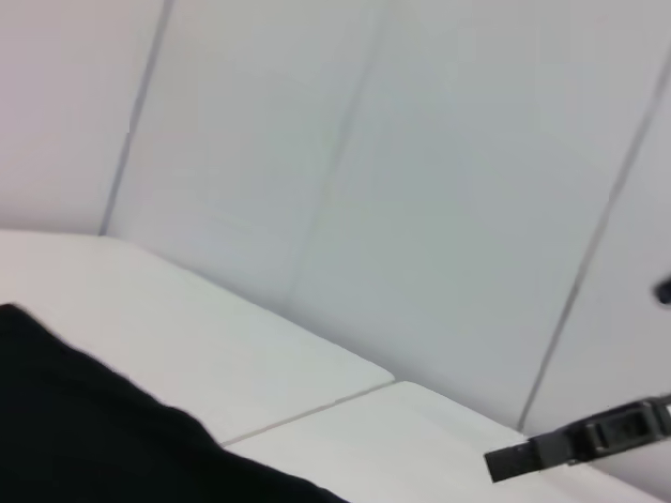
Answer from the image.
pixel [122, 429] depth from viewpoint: 50.5 cm
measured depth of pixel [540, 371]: 84.2 cm
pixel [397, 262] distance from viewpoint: 92.2 cm
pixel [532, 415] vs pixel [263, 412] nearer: pixel [263, 412]
